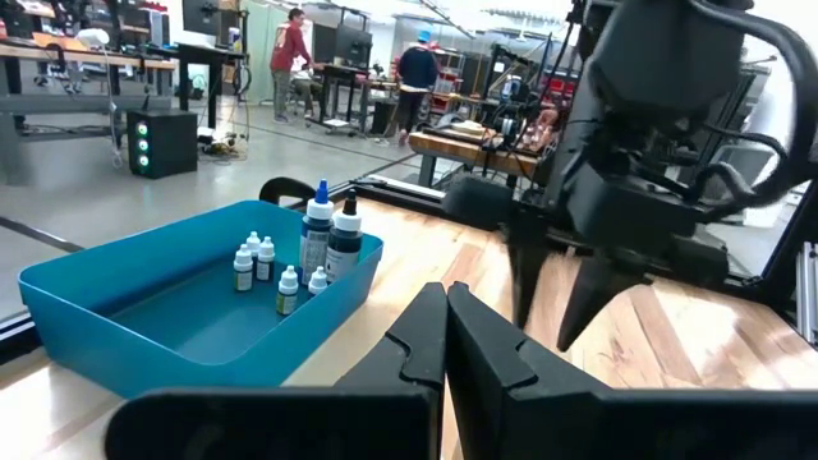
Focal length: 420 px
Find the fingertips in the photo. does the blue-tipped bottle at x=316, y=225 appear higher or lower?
higher
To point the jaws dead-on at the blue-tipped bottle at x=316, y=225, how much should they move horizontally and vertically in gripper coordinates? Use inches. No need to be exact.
left 4 inches, down 3 inches
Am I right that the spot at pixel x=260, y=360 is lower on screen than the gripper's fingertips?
yes
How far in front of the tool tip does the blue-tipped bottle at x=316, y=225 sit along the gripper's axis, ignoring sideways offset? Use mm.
around 316 millimetres
